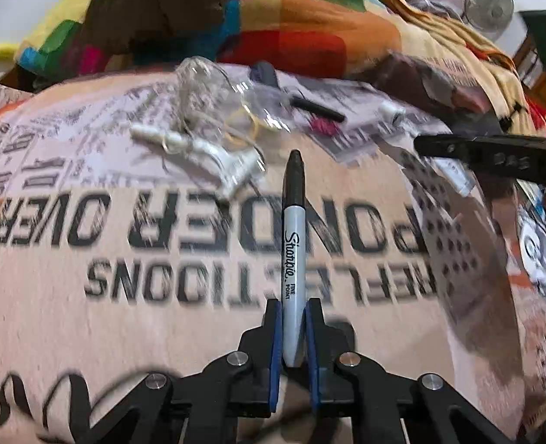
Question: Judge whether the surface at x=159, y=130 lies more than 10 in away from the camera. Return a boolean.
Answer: False

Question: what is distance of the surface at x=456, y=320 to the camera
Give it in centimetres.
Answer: Approx. 13.4 cm

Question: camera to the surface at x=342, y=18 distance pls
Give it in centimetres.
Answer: Approx. 30.3 cm

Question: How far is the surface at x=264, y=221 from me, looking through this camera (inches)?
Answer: Approx. 6.1 in

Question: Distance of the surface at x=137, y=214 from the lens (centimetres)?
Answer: Approx. 14.5 cm

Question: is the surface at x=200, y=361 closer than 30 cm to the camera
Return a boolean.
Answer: True

